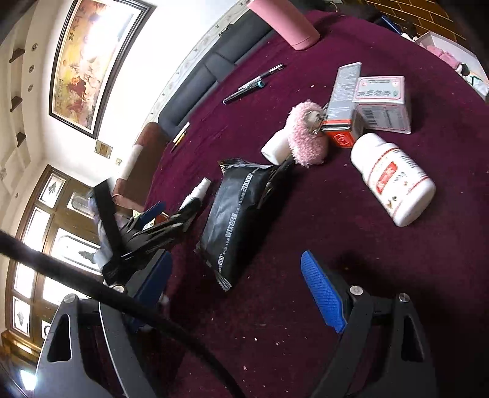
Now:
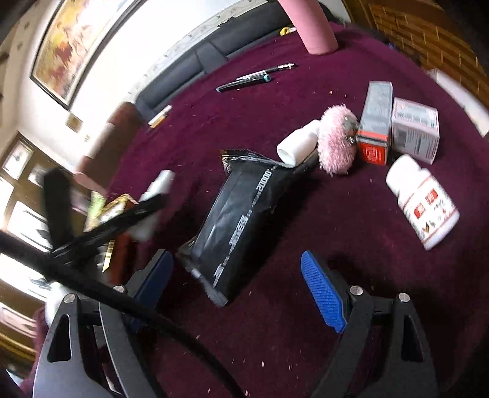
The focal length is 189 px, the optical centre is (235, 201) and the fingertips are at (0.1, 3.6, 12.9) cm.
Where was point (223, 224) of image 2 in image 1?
[219, 222]
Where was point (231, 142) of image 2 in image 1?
[235, 151]
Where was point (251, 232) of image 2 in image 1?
[242, 226]
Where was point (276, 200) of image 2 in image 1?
[260, 196]
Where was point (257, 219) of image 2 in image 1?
[245, 215]
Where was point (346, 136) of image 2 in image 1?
[310, 129]
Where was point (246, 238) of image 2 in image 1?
[238, 231]
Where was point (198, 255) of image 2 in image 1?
[204, 249]
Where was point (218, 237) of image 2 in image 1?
[216, 232]
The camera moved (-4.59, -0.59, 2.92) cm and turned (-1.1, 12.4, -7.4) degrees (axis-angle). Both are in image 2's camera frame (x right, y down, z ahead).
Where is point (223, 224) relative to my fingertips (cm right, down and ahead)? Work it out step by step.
In image 1: (219, 222)
Lens distortion: small
Corrected for the turn = (219, 222) rotated by (1.1, -12.4, 7.4) degrees = (174, 214)
Shift in x = 174 - 223 = -49 px
Pixels from centre = 174 - 235 = -61 px
Depth = (focal length · move right - pixels from centre · move ahead) / shift = (189 · (-4.59) - (-61) · 2.92) / (-49) = (-867.51 - (-178.12)) / (-49) = -689.39 / (-49) = 14.1 cm
Right of the camera = (x - centre x) · depth / focal length = (223 - 235) · 14.1 / 189 = -0.9 cm
Down from the camera = (y - centre y) · depth / focal length = (224 - 201) · 14.1 / 189 = 1.7 cm
Offset = (right, down, depth) - fingertips = (-0.9, 1.7, 14.1) - (0.1, 3.6, 12.9) = (-1.0, -1.9, 1.2) cm
Is that point where the fingertips would close? no
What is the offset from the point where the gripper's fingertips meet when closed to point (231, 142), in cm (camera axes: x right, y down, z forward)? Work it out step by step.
In image 1: (235, 151)
Lens distortion: small
Corrected for the turn = (235, 151) rotated by (1.1, -12.4, 7.4) degrees = (200, 144)
Shift in x = 200 - 231 = -31 px
Pixels from centre = 200 - 235 = -35 px
Depth = (focal length · move right - pixels from centre · move ahead) / shift = (189 · (-4.59) - (-35) · 2.92) / (-31) = (-867.51 - (-102.2)) / (-31) = -765.31 / (-31) = 24.7 cm
Right of the camera ≈ -0.5 cm
Down from the camera ≈ -7.9 cm
Offset = (right, down, depth) - fingertips = (-0.5, -7.9, 24.7) - (0.1, 3.6, 12.9) = (-0.6, -11.5, 11.8) cm
Is that point where the fingertips would close? no
